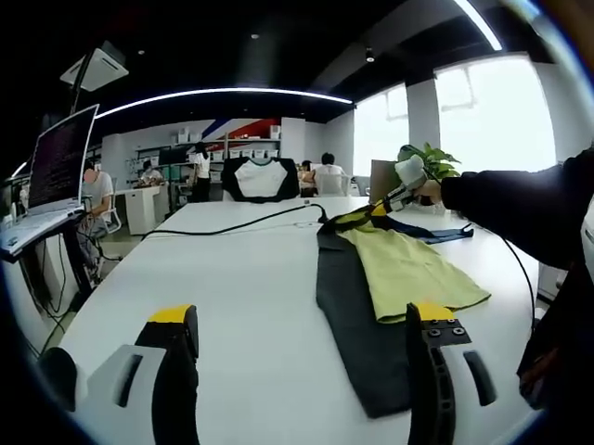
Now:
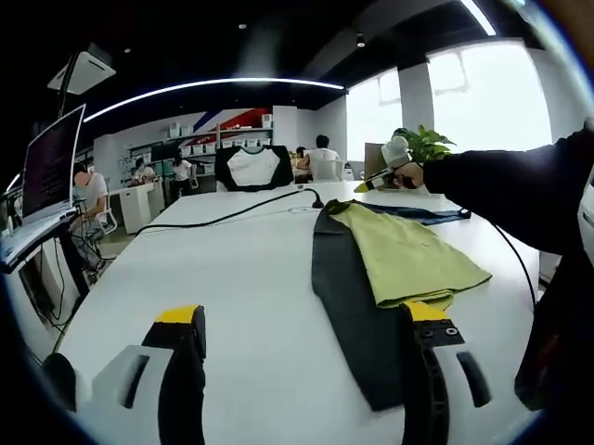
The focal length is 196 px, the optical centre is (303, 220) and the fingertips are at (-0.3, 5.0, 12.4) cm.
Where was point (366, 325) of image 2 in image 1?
[368, 337]
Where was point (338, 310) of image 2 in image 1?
[340, 323]
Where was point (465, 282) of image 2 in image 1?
[464, 300]
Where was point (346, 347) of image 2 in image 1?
[347, 358]
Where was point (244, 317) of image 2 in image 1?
[247, 327]
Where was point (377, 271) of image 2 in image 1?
[379, 287]
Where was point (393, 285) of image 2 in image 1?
[395, 301]
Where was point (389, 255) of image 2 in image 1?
[392, 272]
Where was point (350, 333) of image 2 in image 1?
[351, 345]
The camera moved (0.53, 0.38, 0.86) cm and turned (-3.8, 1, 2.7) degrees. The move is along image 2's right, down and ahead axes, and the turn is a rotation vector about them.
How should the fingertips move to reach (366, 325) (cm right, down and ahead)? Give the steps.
Match in image 1: (368, 337)
Lens distortion: too large to triangulate
Depth: about 15.7 cm
Right of the camera: about 5.9 cm
Down from the camera: about 9.8 cm
Offset = (right, down, depth) - fingertips = (5.9, 9.8, 15.7) - (-0.3, 5.0, 12.4) = (6.2, 4.8, 3.3) cm
Between the fingers? no
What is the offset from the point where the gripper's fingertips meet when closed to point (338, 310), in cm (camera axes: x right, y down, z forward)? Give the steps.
Match in image 1: (340, 323)
Lens distortion: too large to triangulate
Depth: about 18.1 cm
Right of the camera: about 3.6 cm
Down from the camera: about 9.1 cm
Offset = (right, down, depth) - fingertips = (3.6, 9.1, 18.1) - (-0.3, 5.0, 12.4) = (3.9, 4.1, 5.7) cm
Between the fingers? no
